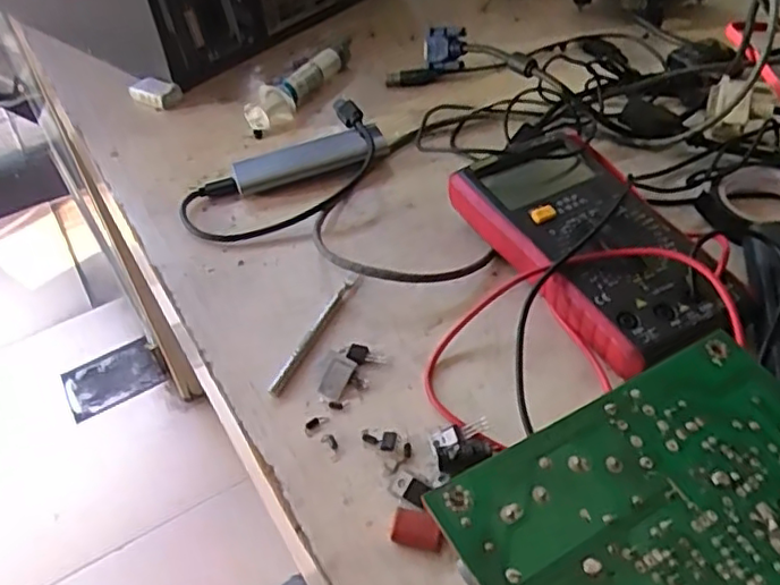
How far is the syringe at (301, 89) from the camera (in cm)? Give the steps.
Endpoints: (245, 119), (349, 56)
Real span ≈ 9.6 cm
Apparent span = √((349 − 245)² + (119 − 56)²) = 122 px
Focal length ≈ 690 px
Depth = focal length × real span ÷ apparent span = 690 × 9.6 ÷ 122 = 54.3 cm
